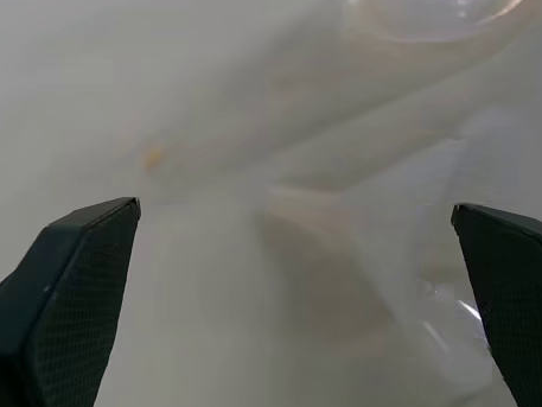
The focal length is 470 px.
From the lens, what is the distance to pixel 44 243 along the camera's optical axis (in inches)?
2.76

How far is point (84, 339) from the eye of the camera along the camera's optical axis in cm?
7.1

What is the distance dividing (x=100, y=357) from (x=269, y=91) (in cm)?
14.6

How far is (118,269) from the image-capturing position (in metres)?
0.09

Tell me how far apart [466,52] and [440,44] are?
0.48 inches

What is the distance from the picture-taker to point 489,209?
3.73 inches

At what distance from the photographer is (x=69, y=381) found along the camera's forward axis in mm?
66

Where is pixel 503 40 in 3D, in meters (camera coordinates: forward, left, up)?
(0.179, -0.090, 0.063)

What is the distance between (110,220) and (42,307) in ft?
0.08

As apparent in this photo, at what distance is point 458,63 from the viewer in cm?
17.8

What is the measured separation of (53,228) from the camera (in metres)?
0.07

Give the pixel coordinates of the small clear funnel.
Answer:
(440, 299)

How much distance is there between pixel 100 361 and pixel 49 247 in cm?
2.1

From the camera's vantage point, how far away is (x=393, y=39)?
19.9 centimetres

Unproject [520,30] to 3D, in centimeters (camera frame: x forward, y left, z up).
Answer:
(17.9, -9.7, 6.8)
